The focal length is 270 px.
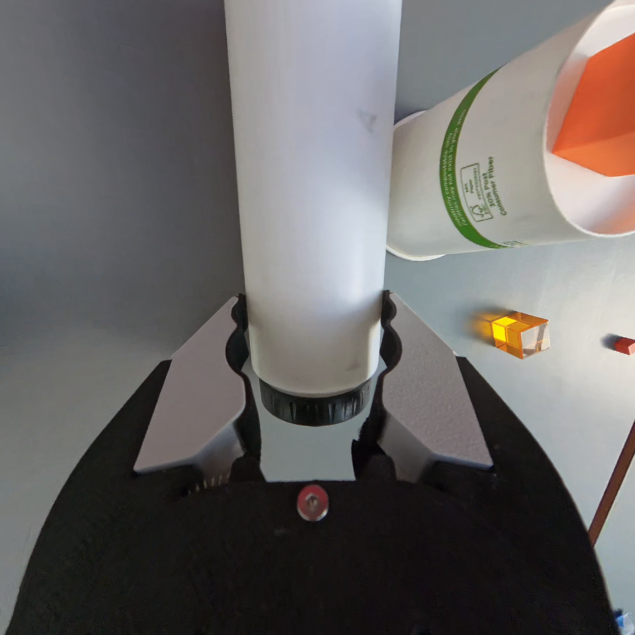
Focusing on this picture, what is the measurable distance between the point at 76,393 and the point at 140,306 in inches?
2.87

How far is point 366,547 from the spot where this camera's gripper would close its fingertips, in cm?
12.1

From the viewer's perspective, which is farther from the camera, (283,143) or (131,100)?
(131,100)

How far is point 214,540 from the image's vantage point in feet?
0.149

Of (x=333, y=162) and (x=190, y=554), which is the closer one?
(x=190, y=554)

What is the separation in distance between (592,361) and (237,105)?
33.6cm

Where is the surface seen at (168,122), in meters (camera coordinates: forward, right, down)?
(0.144, -0.081, -0.105)

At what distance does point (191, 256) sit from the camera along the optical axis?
16.4 cm

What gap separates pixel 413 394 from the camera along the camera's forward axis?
0.077m

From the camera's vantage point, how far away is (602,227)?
0.084 m

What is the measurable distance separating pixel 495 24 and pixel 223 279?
0.224 m

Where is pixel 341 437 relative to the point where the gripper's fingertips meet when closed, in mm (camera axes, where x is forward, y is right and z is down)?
(65, 22, 112)

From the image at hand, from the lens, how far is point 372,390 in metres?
0.207

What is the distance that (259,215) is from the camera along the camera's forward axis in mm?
108

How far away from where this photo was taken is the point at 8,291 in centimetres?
15.2

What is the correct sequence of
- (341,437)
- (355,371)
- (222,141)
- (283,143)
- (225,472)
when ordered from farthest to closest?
1. (341,437)
2. (222,141)
3. (355,371)
4. (283,143)
5. (225,472)

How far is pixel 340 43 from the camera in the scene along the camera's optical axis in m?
0.088

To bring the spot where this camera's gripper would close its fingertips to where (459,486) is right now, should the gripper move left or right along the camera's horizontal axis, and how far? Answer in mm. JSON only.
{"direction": "right", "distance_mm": 31}

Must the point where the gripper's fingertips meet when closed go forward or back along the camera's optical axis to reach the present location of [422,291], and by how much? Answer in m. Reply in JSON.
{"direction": "forward", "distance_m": 0.043}

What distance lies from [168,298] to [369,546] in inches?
6.61

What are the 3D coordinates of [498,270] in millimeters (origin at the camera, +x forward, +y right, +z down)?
(202, 138, -36)

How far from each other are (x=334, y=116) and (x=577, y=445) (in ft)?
1.206

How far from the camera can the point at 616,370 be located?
0.249m

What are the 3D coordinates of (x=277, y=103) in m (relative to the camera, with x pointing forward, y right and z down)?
(0.094, -0.014, -0.075)

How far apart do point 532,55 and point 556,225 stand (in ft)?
0.165

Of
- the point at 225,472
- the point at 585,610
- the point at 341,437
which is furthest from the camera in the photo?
the point at 341,437

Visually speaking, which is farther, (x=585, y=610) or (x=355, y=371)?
(x=355, y=371)
